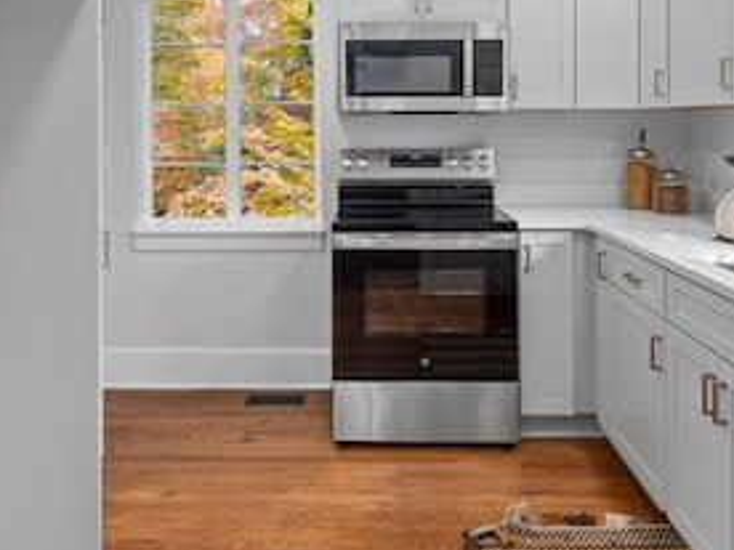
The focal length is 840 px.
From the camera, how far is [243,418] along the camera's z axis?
148 inches

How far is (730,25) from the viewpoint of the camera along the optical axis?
280 centimetres

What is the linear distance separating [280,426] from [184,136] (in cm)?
146

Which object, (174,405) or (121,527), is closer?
(121,527)

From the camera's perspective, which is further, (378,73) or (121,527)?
(378,73)

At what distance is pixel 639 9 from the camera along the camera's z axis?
3576mm

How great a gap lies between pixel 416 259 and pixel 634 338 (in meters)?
0.87

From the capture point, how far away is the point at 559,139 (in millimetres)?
3970

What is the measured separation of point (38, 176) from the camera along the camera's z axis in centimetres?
223

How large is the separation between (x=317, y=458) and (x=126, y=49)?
209 cm

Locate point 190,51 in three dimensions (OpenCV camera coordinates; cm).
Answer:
(-86, -109, 399)

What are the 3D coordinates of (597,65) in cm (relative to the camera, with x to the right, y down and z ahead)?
(101, -93, 363)

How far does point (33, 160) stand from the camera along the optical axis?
222cm

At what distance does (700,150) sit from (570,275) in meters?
0.93

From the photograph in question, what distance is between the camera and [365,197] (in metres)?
3.79

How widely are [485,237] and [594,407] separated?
2.70 feet

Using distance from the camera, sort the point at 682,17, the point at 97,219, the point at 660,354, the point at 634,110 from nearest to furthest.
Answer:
the point at 97,219, the point at 660,354, the point at 682,17, the point at 634,110

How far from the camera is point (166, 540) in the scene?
8.82 ft

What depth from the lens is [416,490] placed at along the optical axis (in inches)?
121

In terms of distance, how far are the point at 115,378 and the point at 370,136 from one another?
1.69 metres

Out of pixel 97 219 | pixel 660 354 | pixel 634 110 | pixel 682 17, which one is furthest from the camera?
pixel 634 110

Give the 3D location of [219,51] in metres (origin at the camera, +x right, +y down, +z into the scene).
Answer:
(-0.72, -1.09, 3.99)

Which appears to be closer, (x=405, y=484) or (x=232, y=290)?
(x=405, y=484)
